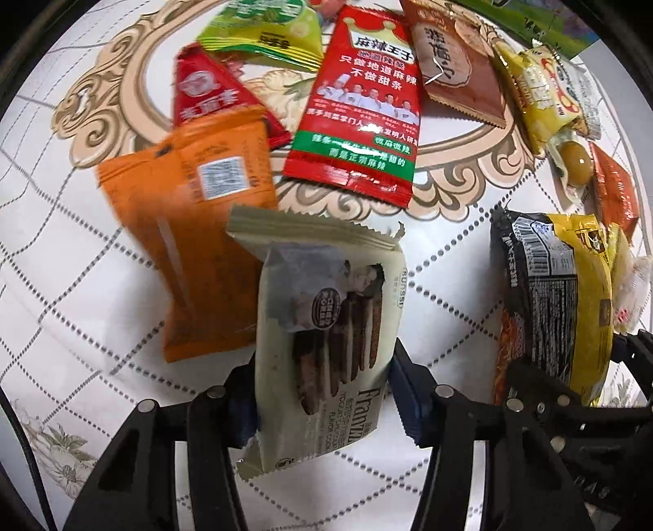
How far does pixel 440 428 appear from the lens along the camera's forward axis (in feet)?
0.186

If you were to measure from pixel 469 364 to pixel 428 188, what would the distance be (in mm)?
121

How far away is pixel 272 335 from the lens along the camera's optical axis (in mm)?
66

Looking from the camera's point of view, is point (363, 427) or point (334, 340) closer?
point (334, 340)

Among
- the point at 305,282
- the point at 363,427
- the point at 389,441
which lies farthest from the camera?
the point at 389,441

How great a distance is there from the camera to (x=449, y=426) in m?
0.054

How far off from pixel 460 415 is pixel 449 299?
0.097m

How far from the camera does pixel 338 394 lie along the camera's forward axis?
0.083 meters

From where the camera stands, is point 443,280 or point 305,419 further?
point 443,280

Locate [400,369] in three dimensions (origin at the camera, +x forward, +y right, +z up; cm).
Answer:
(8.8, 2.8, -3.6)

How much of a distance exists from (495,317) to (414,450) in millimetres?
109

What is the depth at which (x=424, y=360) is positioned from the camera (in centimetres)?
14.3

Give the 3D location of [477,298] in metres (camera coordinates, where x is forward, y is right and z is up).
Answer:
(0.145, 0.099, -0.016)

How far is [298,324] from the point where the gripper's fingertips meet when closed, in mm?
65

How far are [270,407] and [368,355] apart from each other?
0.039 m

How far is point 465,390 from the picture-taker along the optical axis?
0.478 ft

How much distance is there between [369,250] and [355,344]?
3.2 centimetres

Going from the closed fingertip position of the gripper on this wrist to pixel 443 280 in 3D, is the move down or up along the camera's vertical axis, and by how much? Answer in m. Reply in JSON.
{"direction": "up", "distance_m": 0.031}

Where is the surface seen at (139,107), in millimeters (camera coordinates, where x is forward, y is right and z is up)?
(117, -139, 124)

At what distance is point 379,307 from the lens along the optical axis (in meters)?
0.087

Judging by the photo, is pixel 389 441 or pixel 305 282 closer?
pixel 305 282

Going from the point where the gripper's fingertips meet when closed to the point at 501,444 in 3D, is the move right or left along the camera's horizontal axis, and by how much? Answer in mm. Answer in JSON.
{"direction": "right", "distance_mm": 48}

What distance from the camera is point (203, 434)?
0.051 meters

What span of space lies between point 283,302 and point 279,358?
0.054 feet

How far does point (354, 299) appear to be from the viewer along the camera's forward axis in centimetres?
8.0

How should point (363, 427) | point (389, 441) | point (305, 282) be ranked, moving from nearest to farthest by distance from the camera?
point (305, 282), point (363, 427), point (389, 441)

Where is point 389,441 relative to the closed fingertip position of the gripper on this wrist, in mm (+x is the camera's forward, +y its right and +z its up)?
(4, 41, -74)
